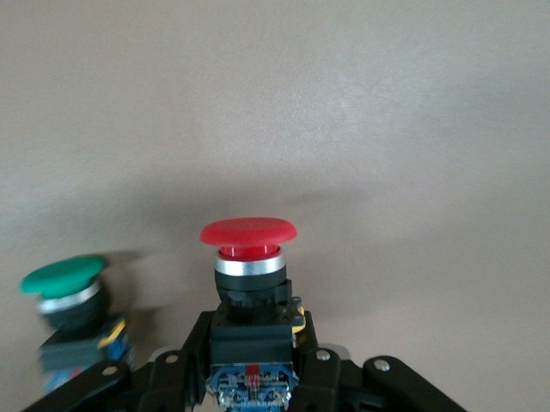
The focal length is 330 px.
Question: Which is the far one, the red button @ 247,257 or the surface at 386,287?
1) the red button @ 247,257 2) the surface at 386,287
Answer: 2)

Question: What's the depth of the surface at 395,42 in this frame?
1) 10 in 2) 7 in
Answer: 2)

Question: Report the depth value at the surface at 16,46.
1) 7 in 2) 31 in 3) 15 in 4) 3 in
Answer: 1)

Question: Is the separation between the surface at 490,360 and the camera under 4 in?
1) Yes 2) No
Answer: 2)

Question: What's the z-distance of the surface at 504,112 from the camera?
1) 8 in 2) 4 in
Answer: 1)

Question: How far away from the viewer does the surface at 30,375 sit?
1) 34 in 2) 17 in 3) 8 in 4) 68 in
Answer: 3)

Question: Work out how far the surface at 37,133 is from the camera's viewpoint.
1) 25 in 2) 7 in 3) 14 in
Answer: 2)

